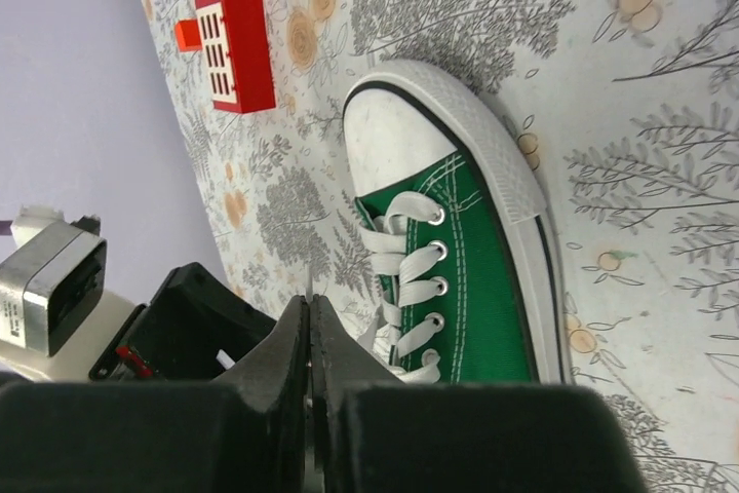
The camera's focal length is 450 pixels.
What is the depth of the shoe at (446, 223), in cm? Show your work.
Physical size ≈ 8.3 cm
Endpoints: (361, 230), (547, 216)
Size in pixels = √((547 - 361)² + (230 - 216)²) = 187 px
Distance from the camera = focal length · physical size / size in pixels = 450 · 8.3 / 187 = 20.0 cm
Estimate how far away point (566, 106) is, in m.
0.171
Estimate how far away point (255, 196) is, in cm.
47.4
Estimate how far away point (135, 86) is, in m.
0.702
